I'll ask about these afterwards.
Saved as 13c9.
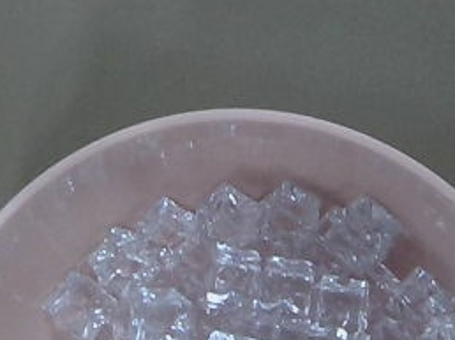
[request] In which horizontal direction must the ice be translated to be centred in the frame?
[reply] right
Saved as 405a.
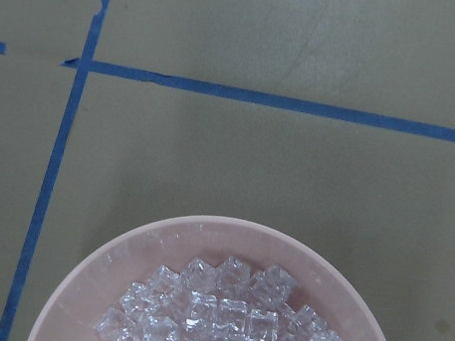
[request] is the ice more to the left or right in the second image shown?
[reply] left
